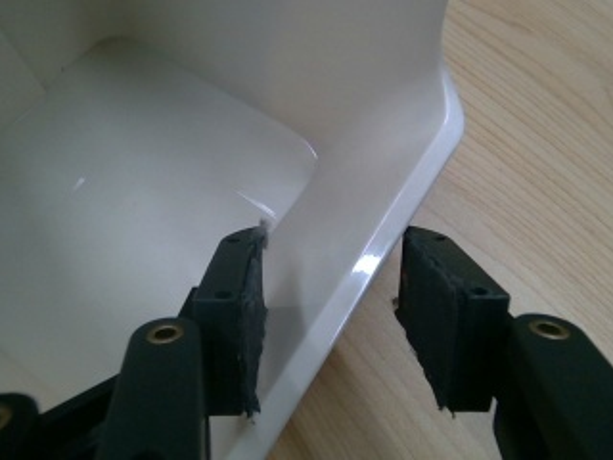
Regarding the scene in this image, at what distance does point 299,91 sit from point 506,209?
93 mm

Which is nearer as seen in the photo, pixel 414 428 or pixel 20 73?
pixel 414 428

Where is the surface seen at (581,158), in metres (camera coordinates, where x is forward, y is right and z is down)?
(0.174, 0.114, -0.030)

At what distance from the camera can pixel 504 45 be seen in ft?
0.664

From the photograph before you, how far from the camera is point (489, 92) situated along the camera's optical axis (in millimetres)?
189

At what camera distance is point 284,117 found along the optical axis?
178 mm

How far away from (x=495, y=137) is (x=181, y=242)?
0.137 meters

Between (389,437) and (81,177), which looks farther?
(81,177)

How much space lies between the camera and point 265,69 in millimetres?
165

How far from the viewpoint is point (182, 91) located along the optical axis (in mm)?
188

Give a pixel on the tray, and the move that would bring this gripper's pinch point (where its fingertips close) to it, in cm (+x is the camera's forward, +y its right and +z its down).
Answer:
(131,221), offset (5.1, -7.6, -1.0)

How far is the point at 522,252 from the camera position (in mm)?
155

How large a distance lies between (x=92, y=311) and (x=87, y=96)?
0.101 m

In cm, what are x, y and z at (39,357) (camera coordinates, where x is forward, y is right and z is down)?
(13.5, -8.8, 4.2)

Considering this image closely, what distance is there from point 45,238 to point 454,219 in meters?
0.160

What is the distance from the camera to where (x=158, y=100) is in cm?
18.5

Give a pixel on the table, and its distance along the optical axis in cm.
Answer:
[583,144], 17.7 cm

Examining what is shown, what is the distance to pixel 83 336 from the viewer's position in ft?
0.458

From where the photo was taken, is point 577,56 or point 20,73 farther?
point 577,56
